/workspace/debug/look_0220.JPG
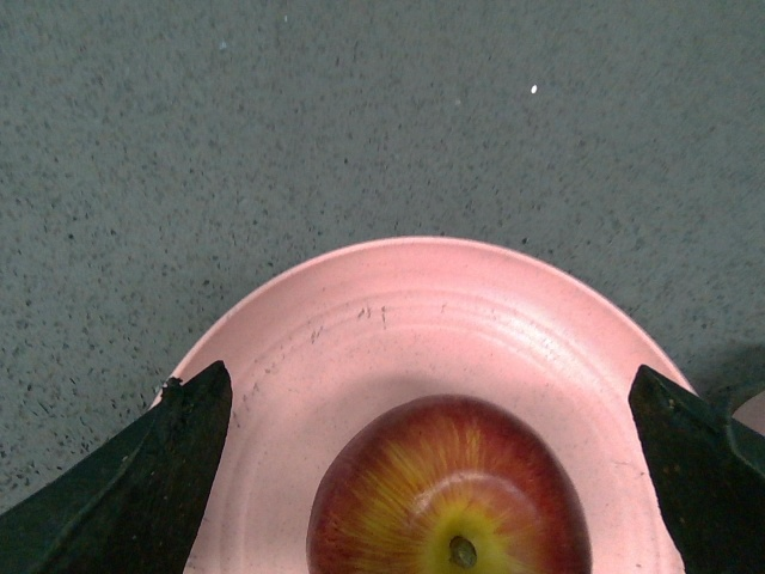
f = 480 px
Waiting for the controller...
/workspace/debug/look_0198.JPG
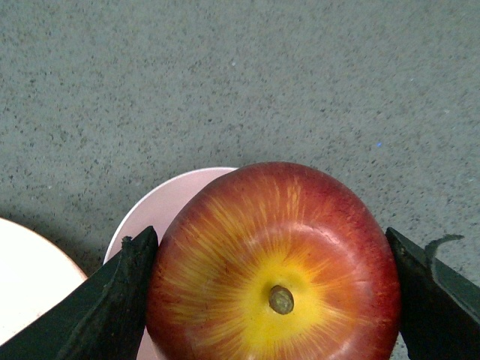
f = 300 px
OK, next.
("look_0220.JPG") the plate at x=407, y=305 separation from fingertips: 11 cm.
